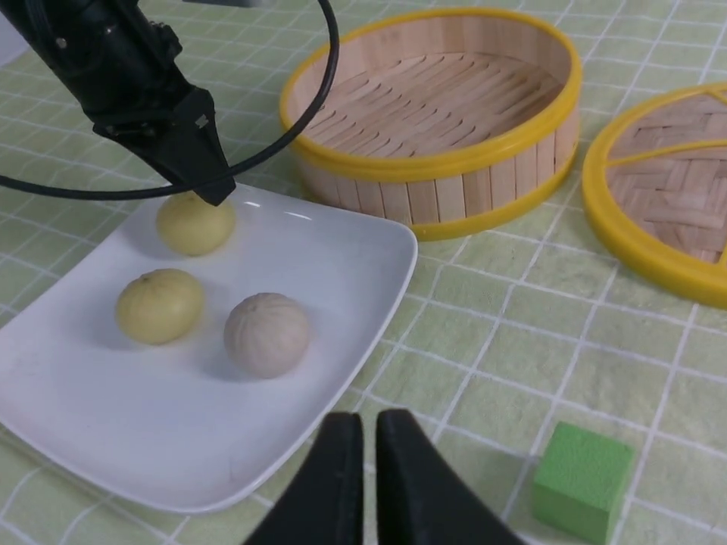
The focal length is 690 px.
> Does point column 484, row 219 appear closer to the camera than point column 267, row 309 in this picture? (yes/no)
No
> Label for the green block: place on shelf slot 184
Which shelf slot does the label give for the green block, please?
Slot 184
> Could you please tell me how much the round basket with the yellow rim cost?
Sorry, the photo can't show that.
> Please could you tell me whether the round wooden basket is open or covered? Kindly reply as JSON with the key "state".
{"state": "open"}
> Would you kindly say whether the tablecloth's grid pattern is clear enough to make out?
Yes, it's clearly visible.
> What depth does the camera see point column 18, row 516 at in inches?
Approx. 14.5 inches
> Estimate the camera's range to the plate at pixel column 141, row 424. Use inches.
Approx. 15.6 inches
